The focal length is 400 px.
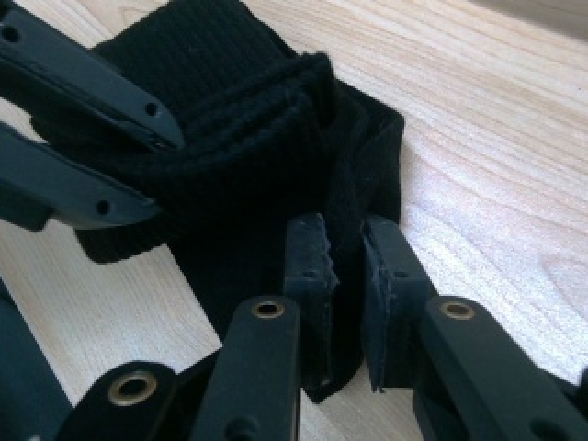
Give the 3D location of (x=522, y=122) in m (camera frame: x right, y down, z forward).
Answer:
(0.071, -0.030, 0.121)

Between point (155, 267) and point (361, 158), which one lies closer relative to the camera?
point (361, 158)

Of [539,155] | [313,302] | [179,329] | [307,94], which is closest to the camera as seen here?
[313,302]

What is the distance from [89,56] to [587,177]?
13.0 cm

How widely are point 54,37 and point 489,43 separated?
0.13m

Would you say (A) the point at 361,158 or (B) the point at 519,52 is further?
(B) the point at 519,52

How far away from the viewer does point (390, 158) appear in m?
0.10

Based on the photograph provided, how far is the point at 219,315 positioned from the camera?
112 millimetres

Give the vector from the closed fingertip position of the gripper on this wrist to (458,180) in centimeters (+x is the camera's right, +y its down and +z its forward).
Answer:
(3.9, -1.9, 0.9)

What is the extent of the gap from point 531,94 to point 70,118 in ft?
0.43

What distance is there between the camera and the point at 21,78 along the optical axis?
81 millimetres

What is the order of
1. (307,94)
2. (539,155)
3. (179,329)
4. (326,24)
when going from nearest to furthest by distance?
1. (307,94)
2. (539,155)
3. (179,329)
4. (326,24)

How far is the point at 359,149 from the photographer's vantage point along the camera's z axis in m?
0.10

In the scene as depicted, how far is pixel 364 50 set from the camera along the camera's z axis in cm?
15.0

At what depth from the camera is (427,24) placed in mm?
145

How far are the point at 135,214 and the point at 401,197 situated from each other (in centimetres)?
7.8

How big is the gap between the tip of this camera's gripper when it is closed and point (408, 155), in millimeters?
42

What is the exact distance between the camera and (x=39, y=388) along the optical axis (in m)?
0.20

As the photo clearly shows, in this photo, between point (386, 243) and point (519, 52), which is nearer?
point (386, 243)

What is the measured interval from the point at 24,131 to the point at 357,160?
0.19 meters

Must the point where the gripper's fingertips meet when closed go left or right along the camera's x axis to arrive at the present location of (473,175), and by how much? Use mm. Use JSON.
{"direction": "right", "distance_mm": 43}

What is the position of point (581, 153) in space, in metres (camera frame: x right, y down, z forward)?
(0.083, -0.019, 0.112)

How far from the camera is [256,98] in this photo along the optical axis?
0.307 feet

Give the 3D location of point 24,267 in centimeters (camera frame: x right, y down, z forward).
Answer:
(-11.4, 2.0, 17.1)

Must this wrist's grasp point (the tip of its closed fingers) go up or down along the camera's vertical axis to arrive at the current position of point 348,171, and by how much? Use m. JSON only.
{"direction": "up", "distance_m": 0.018}

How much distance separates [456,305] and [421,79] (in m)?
0.10

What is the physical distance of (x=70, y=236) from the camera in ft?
0.55
